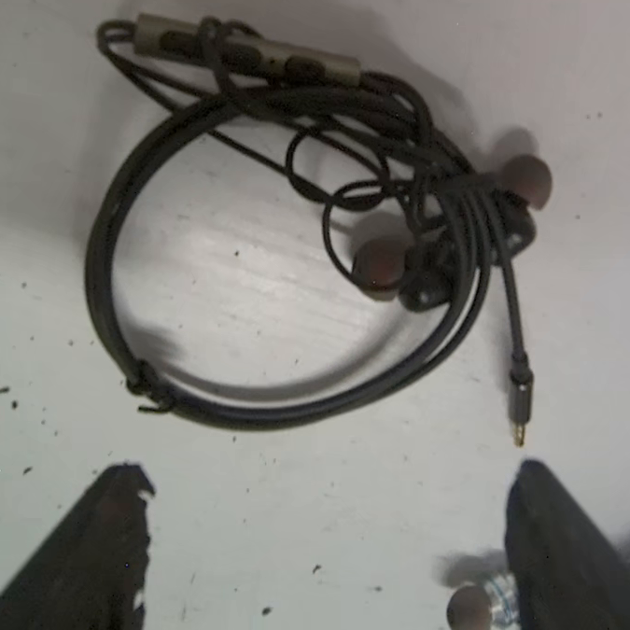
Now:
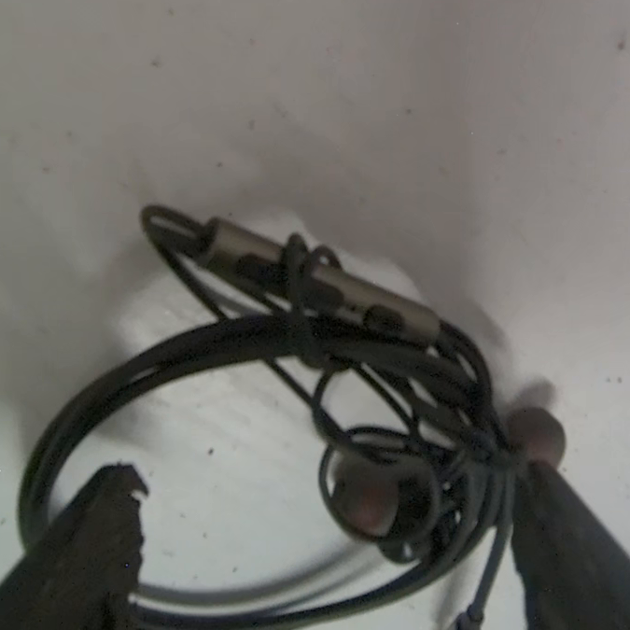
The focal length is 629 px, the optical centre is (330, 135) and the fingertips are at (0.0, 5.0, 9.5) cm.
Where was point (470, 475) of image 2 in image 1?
[440, 196]
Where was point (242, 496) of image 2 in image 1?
[278, 291]
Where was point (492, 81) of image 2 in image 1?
out of view
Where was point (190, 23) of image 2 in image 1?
out of view
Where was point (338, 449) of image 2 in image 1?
[332, 216]
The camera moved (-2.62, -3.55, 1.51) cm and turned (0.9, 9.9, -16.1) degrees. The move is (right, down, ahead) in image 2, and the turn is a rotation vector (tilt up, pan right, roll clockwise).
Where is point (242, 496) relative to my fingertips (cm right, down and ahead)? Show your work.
Match in image 1: (278, 291)
Lens distortion: small
Corrected for the turn = (278, 291) rotated by (-0.9, -9.9, 16.1) degrees = (122, 270)
Parallax in y = 270 - 496 = -226 px
Pixels from centre = 270 - 135 = 135 px
Depth = (focal length × move down - pixels from centre × move ahead) / parallax = (629 × (-3.55) - 135 × 1.51) / (-226) = (-2232.95 - 203.85) / (-226) = -2436.8 / (-226) = 10.8 cm
Right of the camera ≈ -1.5 cm
Down from the camera ≈ 5.8 cm
Offset = (right, down, depth) - fingertips = (-1.5, 5.8, 10.8) - (0.0, 5.0, 9.5) = (-1.5, 0.8, 1.3) cm
Between the fingers? maybe
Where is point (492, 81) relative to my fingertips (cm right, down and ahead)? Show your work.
Match in image 1: out of view, so can't triangulate
Estimated depth ≈ 9.6 cm
Right of the camera = (x - centre x) × depth / focal length = (492 - 330) × 9.6 / 629 = 2.5 cm
Down from the camera = (y - centre y) × depth / focal length = (81 - 135) × 9.6 / 629 = -0.8 cm
Offset = (right, down, depth) - fingertips = (2.5, -0.8, 9.6) - (0.0, 5.0, 9.5) = (2.5, -5.8, 0.1) cm
Between the fingers? no
